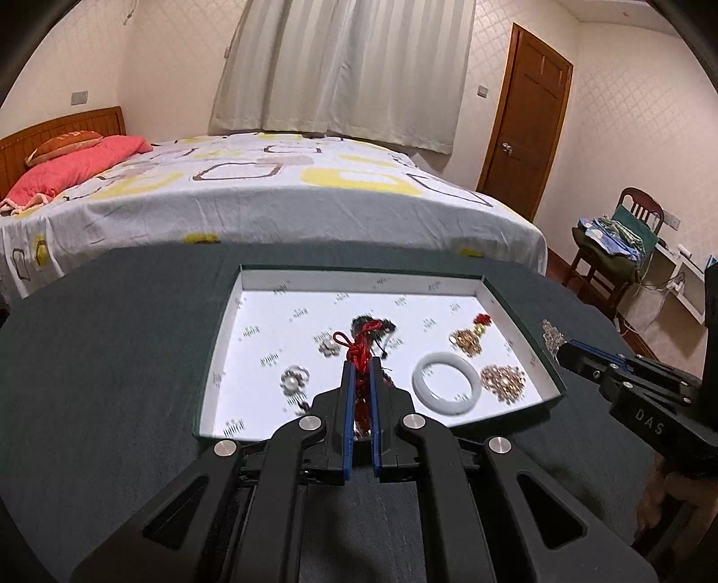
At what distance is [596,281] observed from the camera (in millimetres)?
1506

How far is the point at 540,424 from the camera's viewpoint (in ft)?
0.72

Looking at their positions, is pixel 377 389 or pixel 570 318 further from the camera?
pixel 570 318

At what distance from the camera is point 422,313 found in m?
0.34

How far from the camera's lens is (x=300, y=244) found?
0.49 metres

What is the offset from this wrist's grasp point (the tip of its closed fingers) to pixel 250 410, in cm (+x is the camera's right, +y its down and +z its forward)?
(-9.0, 5.4, 6.6)

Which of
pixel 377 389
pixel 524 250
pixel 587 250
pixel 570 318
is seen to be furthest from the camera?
pixel 587 250

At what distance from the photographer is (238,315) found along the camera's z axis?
0.917 ft

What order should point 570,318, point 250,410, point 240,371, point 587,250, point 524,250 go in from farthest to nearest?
point 587,250 > point 524,250 > point 570,318 > point 240,371 > point 250,410

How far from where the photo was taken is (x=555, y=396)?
0.20 meters

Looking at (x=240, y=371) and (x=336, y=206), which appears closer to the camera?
(x=240, y=371)

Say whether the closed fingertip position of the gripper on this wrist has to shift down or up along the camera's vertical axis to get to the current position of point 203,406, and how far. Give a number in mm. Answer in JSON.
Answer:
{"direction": "down", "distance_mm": 43}

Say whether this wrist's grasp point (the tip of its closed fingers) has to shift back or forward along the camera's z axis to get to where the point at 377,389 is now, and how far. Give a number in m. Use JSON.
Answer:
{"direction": "back", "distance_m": 0.032}

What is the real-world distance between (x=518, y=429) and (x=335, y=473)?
0.23m

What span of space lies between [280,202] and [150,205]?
284mm

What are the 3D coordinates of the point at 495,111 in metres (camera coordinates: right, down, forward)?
(1.060, -1.502, 1.617)

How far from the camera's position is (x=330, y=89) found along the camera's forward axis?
1352 millimetres

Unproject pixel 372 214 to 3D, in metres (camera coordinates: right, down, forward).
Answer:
(0.019, -0.165, 0.511)

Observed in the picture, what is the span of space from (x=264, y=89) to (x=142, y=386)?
6.073 ft

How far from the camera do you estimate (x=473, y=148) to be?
1.81m

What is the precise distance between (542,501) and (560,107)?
295.6 centimetres

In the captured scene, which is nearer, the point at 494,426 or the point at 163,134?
the point at 494,426

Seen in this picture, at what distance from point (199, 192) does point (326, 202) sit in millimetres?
254

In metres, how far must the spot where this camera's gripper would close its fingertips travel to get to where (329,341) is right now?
0.14

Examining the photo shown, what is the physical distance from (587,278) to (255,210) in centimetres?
211.2

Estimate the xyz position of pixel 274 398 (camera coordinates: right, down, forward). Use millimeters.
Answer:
(-73, 82, 211)

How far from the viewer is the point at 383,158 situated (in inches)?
42.80
